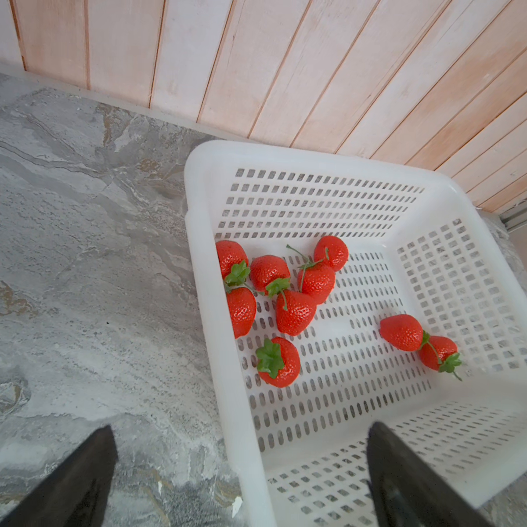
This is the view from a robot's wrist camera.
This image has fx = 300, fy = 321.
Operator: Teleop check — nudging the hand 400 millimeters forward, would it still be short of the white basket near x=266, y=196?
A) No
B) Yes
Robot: A
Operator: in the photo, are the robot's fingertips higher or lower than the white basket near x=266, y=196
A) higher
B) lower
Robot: B
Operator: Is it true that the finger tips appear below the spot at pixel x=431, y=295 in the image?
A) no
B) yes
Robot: B
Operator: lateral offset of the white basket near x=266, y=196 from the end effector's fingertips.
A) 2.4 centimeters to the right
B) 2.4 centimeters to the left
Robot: A
